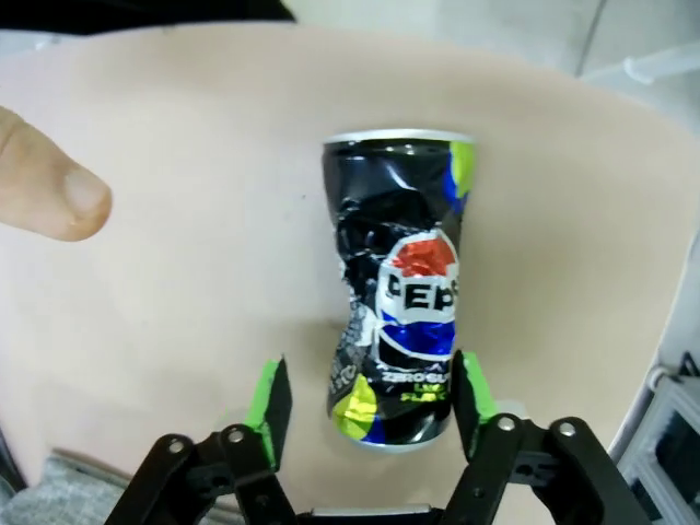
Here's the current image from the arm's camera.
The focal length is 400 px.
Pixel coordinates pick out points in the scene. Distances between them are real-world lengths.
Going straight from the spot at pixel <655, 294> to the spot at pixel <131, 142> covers 0.265 m.
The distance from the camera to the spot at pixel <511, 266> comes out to 0.163 m.
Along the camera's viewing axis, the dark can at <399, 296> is 0.126 m out.
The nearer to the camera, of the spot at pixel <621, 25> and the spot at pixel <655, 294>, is the spot at pixel <655, 294>.
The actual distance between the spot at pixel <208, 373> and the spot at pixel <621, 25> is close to 1.294 m.
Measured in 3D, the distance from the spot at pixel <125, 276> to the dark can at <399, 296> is 0.142 m.
